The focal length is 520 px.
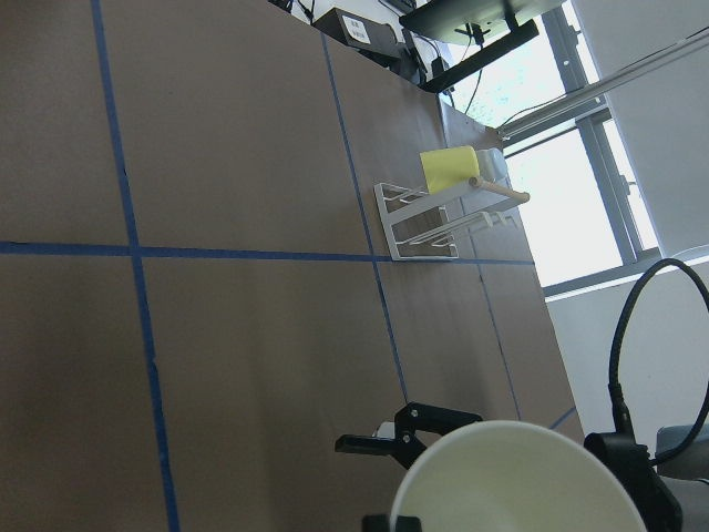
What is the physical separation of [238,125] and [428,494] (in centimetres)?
51.7

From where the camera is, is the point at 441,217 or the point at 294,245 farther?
the point at 441,217

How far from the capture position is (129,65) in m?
0.53

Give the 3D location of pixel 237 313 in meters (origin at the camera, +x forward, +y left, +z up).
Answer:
(0.552, 0.126, -0.047)

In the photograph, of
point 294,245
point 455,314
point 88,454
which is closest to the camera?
point 88,454

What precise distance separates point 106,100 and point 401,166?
0.57m

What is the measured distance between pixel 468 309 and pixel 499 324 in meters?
0.14

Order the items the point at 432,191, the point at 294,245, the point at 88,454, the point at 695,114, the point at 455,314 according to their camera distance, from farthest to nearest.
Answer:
the point at 695,114 → the point at 455,314 → the point at 432,191 → the point at 294,245 → the point at 88,454

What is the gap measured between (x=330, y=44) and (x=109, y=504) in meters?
0.76

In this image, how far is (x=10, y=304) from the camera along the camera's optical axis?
1.256ft

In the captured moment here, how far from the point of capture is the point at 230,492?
0.48m

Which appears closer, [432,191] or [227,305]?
[227,305]

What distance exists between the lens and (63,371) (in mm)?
399

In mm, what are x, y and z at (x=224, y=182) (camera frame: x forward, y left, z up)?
(592, 150, 100)

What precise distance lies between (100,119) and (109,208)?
0.299 feet

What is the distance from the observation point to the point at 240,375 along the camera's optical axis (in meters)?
0.53

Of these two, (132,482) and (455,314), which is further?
(455,314)

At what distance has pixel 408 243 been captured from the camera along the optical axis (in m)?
0.89

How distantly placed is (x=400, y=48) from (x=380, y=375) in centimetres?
86.9

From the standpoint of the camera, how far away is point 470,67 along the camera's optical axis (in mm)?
1264

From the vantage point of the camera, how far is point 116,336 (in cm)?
44.1

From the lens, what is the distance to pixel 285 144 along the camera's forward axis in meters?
0.70

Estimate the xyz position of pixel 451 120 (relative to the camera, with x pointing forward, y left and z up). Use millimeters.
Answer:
(1244, -232, 360)
